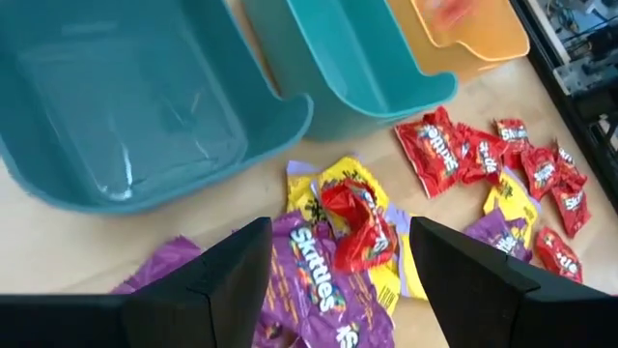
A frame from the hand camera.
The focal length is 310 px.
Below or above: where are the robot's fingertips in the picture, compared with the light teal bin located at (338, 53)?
Below.

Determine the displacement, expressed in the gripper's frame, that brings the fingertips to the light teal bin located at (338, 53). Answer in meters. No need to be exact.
0.02 meters right, 0.07 meters up, 0.25 meters forward.

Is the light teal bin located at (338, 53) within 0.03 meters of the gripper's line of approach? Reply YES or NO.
NO.

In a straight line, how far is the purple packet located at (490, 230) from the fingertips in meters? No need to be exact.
0.30 meters.

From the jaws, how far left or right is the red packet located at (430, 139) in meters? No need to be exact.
0.11 meters right.

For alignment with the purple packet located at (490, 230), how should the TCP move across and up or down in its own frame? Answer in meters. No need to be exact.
0.18 meters right, 0.11 meters down.

